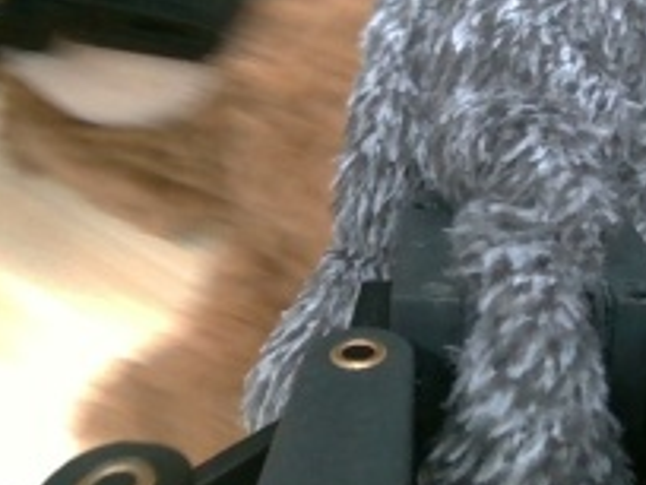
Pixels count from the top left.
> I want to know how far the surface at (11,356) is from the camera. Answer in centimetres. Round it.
23cm.
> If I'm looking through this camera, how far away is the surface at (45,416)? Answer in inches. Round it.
9in.
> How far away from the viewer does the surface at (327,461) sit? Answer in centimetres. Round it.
6cm.
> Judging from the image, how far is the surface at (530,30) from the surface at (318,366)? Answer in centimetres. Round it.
6cm.
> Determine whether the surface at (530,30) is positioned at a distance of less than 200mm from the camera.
Yes.
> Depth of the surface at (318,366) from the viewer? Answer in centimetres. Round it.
7cm.
